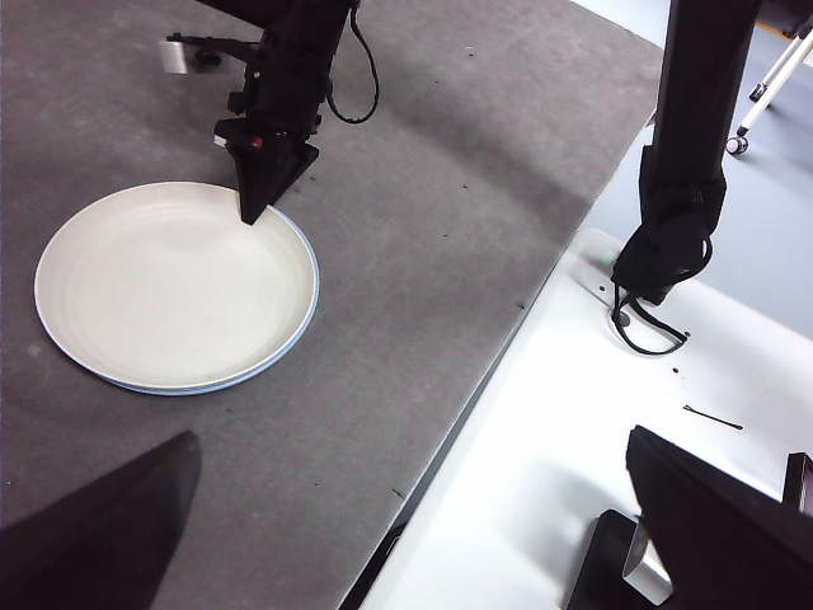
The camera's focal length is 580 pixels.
Current distance from fingertips to the white plate @ x=170, y=287 in inches? No need to be exact. Digits only. 17
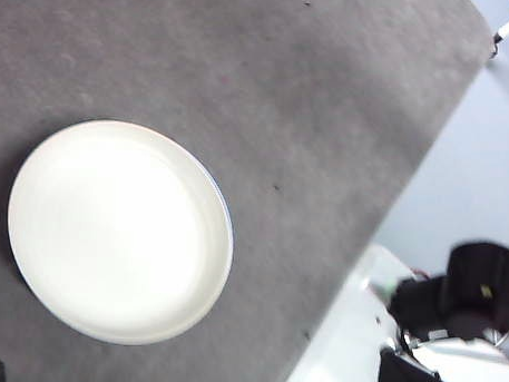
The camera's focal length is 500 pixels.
Current distance from fingertips to the white plate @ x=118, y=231 in inches? No need to be exact. Digits only. 14
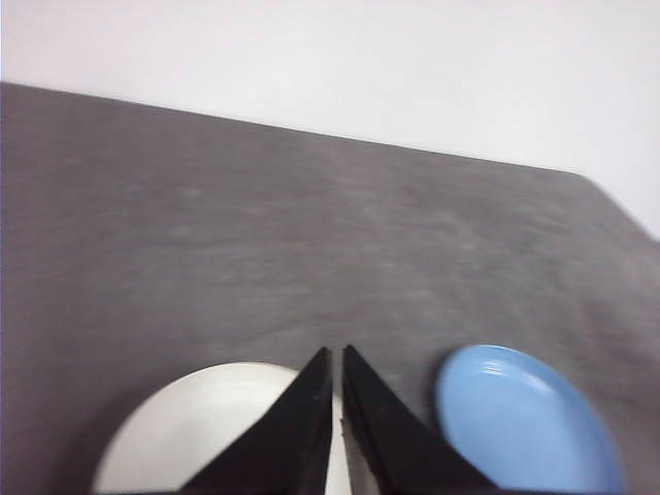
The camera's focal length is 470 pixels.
Current distance from fingertips to the blue plate @ x=526, y=423 in inches? No need to be exact. Digits only. 18
